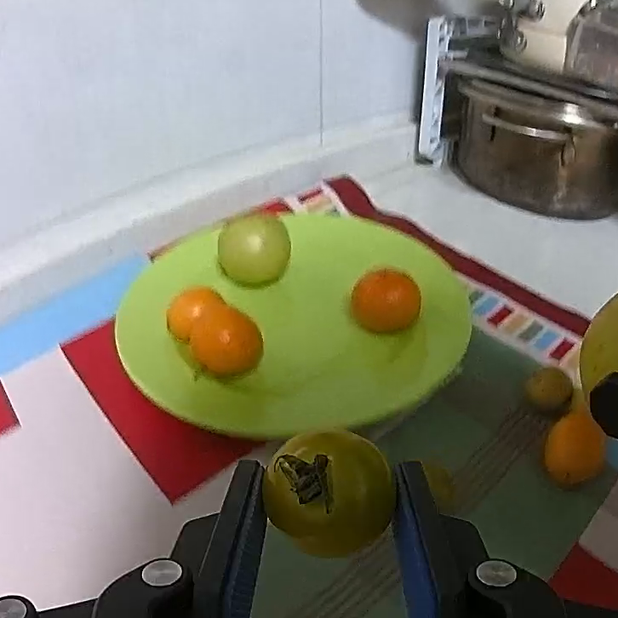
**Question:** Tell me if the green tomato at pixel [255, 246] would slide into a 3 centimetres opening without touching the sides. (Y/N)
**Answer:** N

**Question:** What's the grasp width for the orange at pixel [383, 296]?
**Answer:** 4.2 centimetres

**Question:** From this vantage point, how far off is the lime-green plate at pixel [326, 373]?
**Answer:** 29.4 centimetres

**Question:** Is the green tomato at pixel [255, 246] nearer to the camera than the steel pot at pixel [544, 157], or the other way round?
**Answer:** the green tomato

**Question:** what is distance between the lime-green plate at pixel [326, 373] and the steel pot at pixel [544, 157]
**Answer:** 30.1 centimetres

